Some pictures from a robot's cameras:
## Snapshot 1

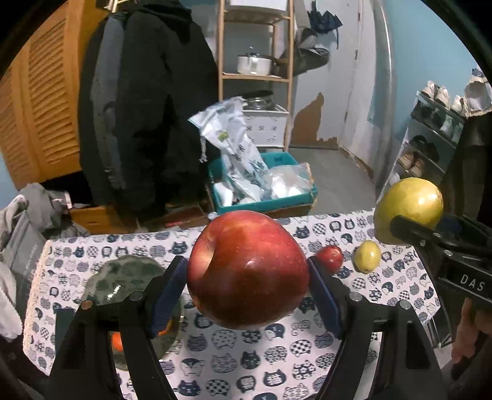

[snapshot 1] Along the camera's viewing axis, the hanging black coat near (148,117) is 436 millimeters out.
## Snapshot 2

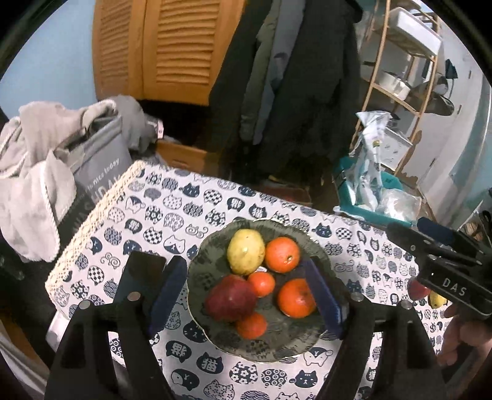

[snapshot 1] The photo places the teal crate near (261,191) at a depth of 638 millimeters.
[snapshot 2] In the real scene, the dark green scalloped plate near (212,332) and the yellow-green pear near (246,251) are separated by 139 millimeters, point to point.
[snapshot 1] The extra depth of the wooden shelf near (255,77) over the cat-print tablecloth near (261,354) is 373 millimeters.
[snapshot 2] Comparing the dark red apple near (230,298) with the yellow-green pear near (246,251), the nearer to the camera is the dark red apple.
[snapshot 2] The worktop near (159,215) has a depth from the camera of 367 millimeters.
